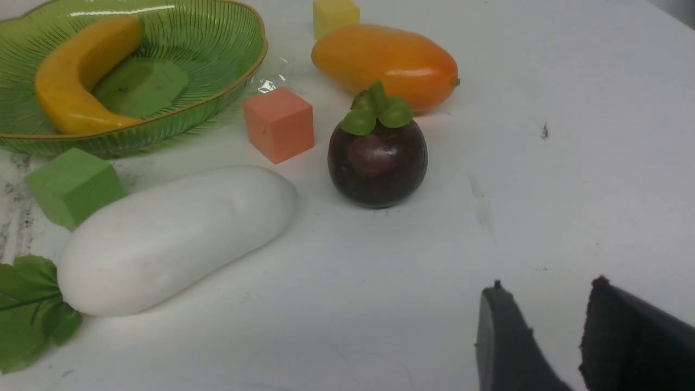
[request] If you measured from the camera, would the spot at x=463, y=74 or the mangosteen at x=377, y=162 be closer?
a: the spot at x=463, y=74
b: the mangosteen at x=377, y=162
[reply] b
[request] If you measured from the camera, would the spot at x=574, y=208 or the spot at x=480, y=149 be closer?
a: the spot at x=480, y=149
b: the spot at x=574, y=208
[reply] b
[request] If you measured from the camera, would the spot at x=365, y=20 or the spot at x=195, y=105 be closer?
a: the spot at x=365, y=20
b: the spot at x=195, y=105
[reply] b
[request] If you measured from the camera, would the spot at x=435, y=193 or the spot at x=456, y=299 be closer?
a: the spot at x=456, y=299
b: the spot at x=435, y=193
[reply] a
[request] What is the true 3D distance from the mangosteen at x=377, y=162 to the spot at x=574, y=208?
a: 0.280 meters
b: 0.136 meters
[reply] b
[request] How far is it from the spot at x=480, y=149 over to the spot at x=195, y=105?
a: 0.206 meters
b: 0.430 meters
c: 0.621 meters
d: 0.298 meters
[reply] a
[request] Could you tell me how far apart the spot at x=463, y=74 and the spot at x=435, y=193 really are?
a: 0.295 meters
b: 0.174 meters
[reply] b
